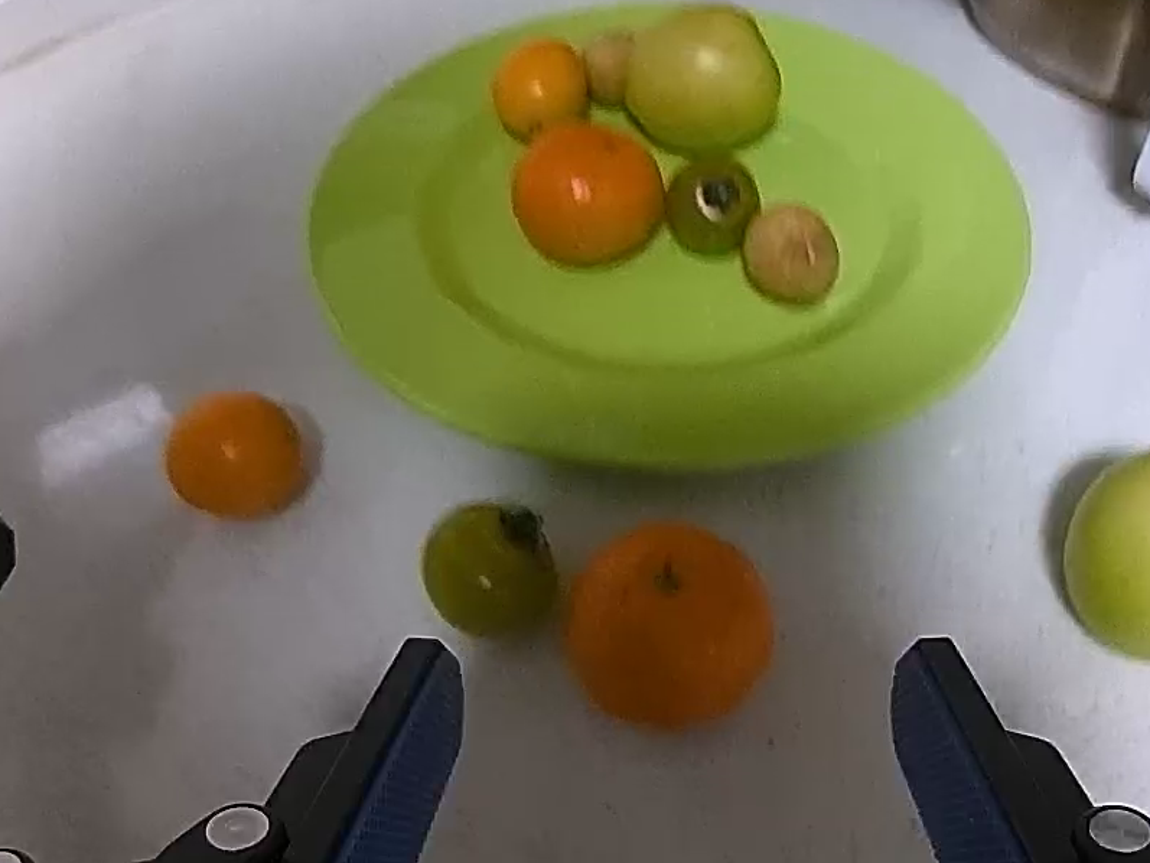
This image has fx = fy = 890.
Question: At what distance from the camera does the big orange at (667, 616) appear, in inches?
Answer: 6.2 in

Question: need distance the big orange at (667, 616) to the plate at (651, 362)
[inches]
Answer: 3.5 in

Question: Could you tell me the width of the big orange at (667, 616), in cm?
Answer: 3.9 cm

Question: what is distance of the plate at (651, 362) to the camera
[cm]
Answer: 23.1 cm

